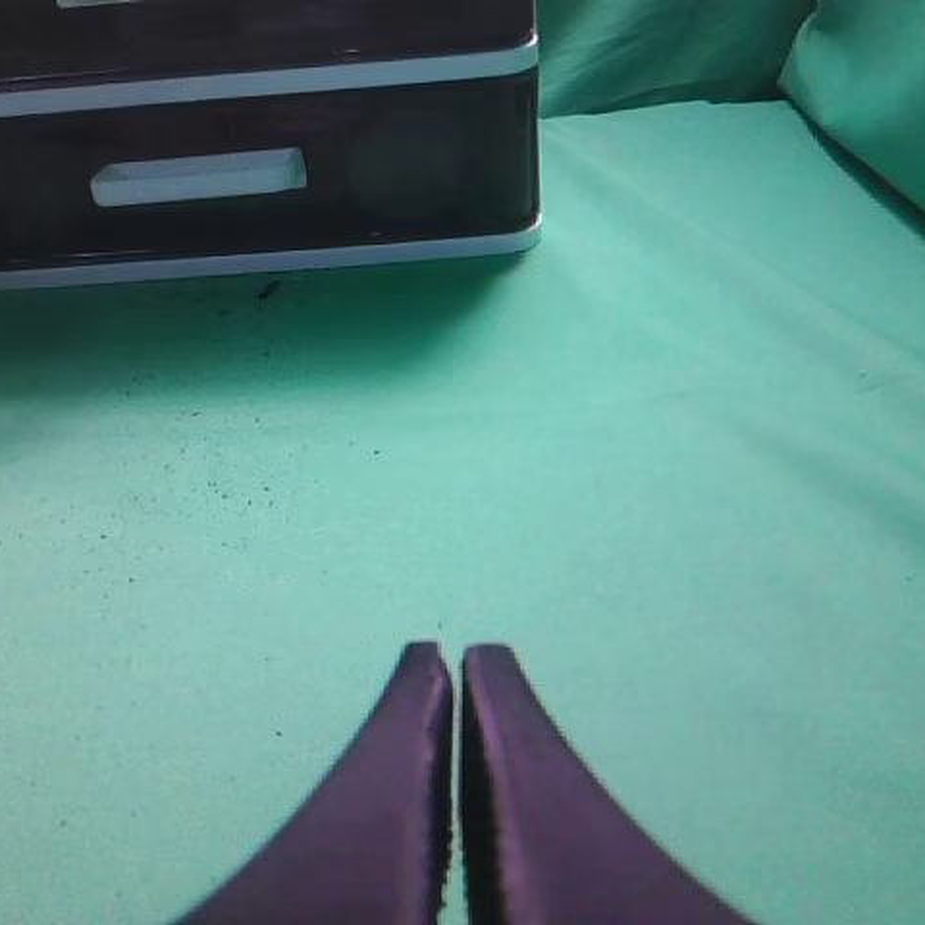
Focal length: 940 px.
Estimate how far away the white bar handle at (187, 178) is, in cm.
45.3
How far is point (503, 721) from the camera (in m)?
0.094
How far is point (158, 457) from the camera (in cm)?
39.1
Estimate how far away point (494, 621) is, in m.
0.303
